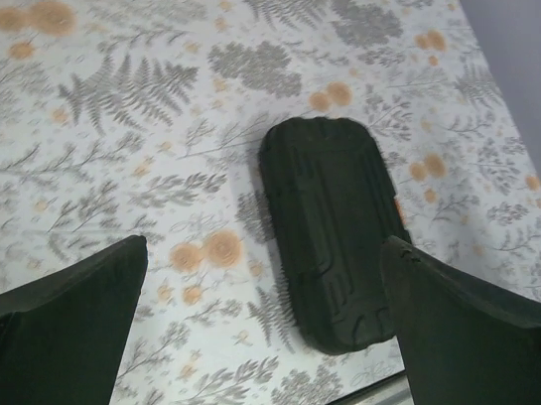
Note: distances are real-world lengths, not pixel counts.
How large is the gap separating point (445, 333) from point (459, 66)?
71.7cm

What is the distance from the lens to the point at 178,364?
14.01 inches

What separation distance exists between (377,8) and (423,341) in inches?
26.19

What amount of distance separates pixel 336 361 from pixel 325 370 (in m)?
0.017

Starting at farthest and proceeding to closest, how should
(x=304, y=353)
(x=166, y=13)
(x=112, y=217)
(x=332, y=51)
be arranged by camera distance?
(x=332, y=51) > (x=166, y=13) > (x=304, y=353) > (x=112, y=217)

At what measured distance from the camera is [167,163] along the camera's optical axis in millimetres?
413

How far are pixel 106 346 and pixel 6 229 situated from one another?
287mm

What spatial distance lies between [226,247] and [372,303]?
6.23 inches

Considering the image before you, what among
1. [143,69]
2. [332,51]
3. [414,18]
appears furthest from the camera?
[414,18]

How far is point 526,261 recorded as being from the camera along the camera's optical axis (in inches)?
23.28

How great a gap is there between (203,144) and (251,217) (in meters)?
0.099

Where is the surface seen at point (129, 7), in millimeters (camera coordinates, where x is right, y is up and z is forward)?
(-169, 234, 456)

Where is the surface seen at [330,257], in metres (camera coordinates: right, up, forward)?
(0.058, -0.053, 0.375)

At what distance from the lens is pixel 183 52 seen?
465mm

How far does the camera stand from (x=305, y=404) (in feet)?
1.278

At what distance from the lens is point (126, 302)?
130 millimetres

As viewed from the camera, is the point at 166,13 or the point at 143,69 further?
the point at 166,13

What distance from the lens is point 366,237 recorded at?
401 mm

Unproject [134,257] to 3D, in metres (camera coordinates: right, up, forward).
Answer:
(-0.049, -0.020, 0.139)

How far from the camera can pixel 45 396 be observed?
0.084m

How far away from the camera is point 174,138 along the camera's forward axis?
0.425 meters

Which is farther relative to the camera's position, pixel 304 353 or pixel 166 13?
pixel 166 13

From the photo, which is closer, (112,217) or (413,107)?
(112,217)
